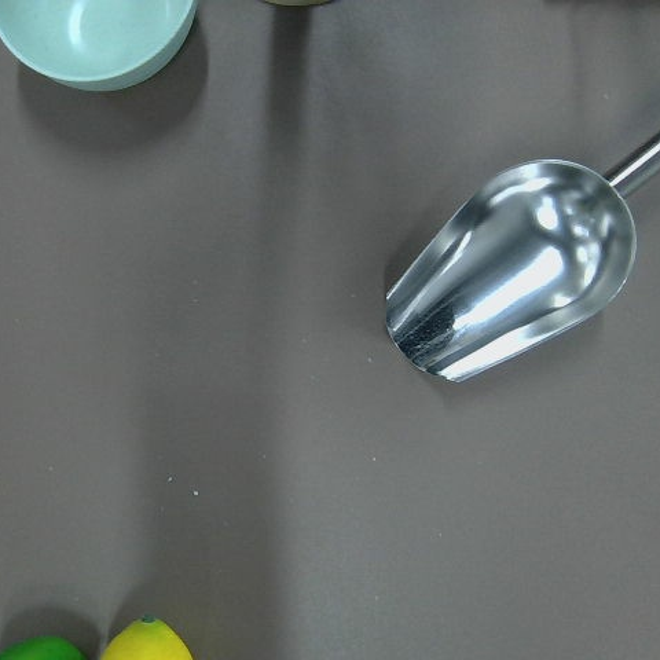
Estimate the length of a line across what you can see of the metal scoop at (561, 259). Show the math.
Physical span ≈ 9.6 cm
Endpoints: (514, 167), (591, 315)
Span in pixels = √((591 - 514)² + (315 - 167)²) = 167 px
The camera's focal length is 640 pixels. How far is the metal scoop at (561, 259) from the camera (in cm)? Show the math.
Distance from the camera = focal length × physical span / span in pixels = 640 × 9.6 / 167 = 36.8 cm
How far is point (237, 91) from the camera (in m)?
0.429
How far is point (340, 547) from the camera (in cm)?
40.3
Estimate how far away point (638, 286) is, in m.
0.392
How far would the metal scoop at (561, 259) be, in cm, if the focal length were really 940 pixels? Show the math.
Distance from the camera = focal length × physical span / span in pixels = 940 × 9.6 / 167 = 54.0 cm
